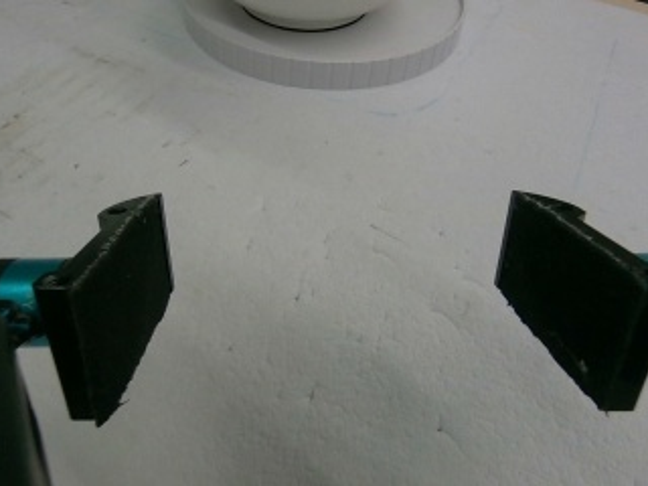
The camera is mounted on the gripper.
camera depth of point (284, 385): 12.9 centimetres.
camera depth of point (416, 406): 12.8 centimetres.
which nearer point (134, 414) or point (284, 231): Point (134, 414).
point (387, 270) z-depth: 15.7 centimetres.
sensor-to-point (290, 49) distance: 21.8 centimetres.
